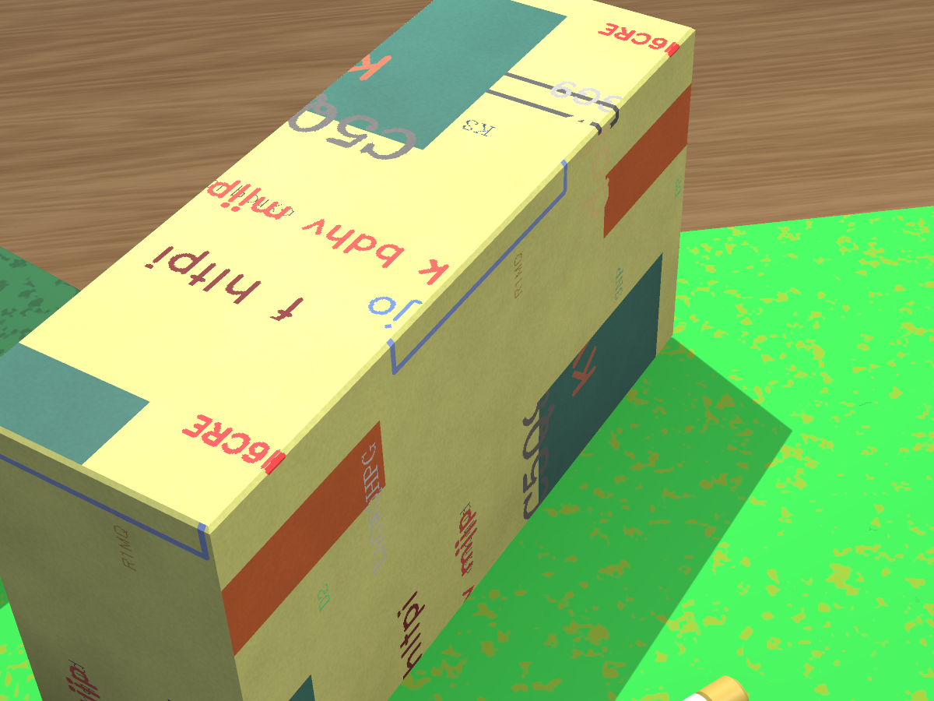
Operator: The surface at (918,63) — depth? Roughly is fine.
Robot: 2.26 meters
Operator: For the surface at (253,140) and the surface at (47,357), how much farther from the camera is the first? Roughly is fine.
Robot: 1.87 meters
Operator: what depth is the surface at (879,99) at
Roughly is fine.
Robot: 2.19 meters
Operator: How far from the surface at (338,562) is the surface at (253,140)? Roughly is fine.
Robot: 1.91 meters
